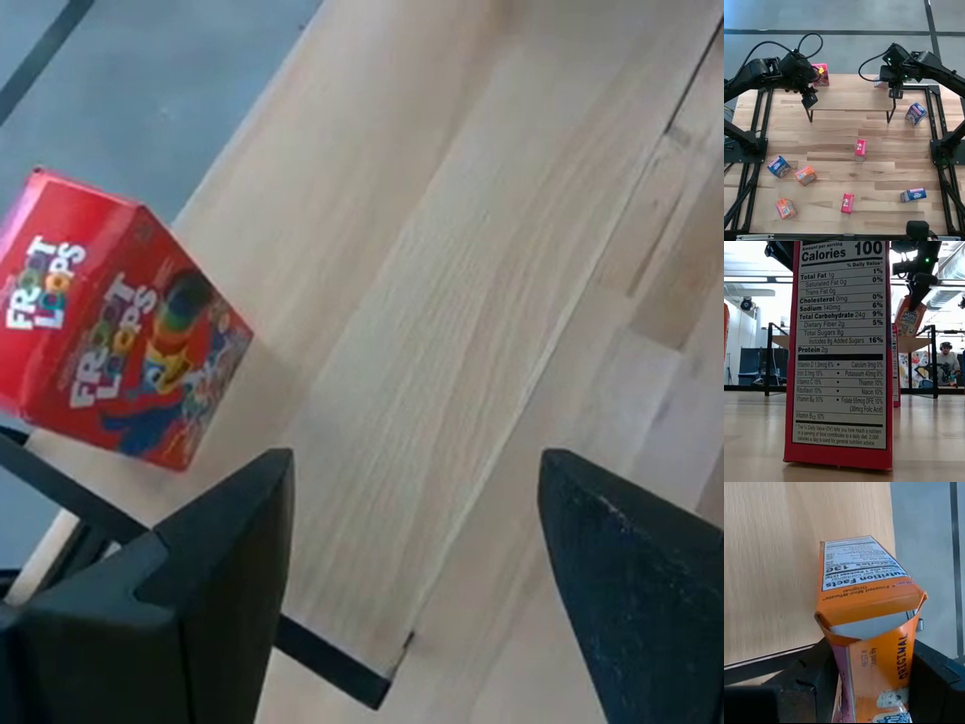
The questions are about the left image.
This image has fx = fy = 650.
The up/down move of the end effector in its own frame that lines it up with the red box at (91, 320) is 0.002 m up.
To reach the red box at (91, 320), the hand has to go left.
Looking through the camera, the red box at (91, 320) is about 0.194 m away.
